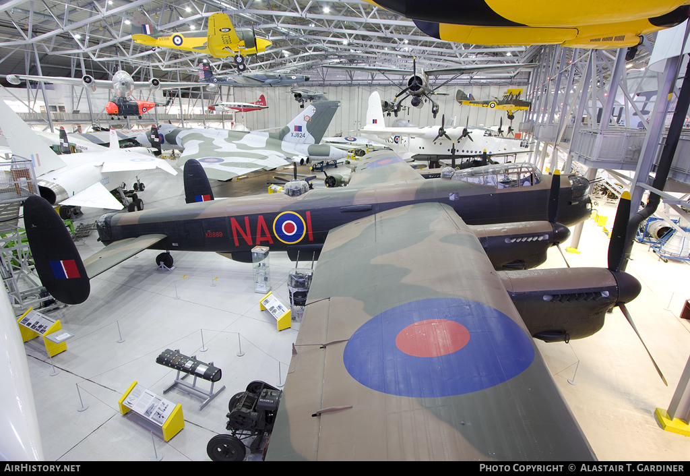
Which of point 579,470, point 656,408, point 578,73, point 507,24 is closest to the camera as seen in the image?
point 579,470

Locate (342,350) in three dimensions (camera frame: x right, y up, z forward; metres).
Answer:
(-0.03, -1.32, 3.76)

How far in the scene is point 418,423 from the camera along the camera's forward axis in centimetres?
273

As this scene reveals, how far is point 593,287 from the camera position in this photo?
4578 millimetres

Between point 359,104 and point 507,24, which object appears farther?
point 359,104

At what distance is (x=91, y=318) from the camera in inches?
290

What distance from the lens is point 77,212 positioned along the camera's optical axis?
1424cm

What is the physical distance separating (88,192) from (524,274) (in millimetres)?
13533

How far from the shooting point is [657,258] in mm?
10312

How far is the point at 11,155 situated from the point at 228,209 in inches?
366

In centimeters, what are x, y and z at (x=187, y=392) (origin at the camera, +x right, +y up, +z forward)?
(-268, -263, 544)

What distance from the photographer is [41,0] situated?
54.5 feet

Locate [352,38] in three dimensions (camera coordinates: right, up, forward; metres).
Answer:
(0.65, 16.80, 26.81)

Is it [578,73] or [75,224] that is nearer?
[75,224]

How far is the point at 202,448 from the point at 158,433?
74cm

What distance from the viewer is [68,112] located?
30.8m

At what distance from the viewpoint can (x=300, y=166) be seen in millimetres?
27406

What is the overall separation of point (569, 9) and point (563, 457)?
3.46 metres

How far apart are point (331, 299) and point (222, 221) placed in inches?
191

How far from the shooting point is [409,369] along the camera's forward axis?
3.31 meters

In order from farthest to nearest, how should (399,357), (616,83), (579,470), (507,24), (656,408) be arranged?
(616,83) → (656,408) → (399,357) → (507,24) → (579,470)

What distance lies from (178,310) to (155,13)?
2540 cm

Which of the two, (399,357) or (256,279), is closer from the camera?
(399,357)
